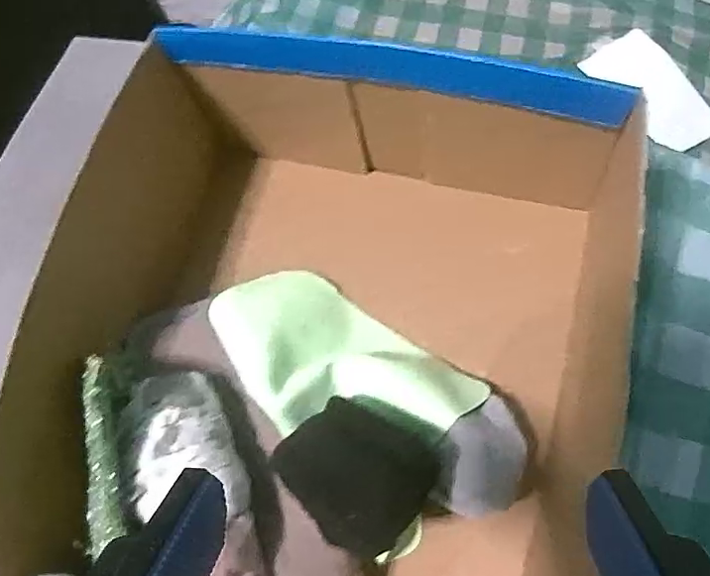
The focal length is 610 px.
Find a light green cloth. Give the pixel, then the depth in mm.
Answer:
(307, 352), 274 mm

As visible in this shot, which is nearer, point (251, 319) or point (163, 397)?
point (163, 397)

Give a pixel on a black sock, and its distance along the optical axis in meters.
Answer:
[357,481], 0.211 meters

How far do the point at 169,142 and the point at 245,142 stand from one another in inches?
2.20

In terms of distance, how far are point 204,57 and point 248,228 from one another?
103 millimetres

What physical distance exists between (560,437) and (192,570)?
0.649 feet

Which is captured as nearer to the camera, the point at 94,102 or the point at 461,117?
the point at 461,117

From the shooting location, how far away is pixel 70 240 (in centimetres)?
23.9

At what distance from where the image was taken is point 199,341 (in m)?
0.288

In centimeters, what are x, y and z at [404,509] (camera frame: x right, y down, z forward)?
(1.7, 8.1, 21.2)

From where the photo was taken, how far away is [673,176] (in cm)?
31.0

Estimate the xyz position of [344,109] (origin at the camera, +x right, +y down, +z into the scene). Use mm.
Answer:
(-6, -86, 284)

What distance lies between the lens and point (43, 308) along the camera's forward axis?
0.229 meters

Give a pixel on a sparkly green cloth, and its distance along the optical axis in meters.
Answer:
(99, 441), 0.219 meters

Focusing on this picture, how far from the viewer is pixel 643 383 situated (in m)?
0.278

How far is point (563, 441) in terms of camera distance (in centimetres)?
24.6

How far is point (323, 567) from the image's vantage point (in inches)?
9.06

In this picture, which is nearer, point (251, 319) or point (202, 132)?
point (251, 319)

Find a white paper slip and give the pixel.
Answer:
[654, 94]

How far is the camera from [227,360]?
281 millimetres

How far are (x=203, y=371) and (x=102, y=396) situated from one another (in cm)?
6.4
